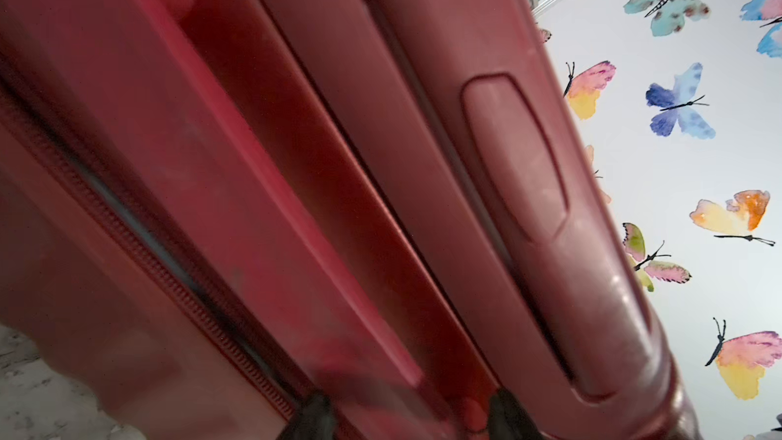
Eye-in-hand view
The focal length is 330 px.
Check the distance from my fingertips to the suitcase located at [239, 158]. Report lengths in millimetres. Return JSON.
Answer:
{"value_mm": 76}
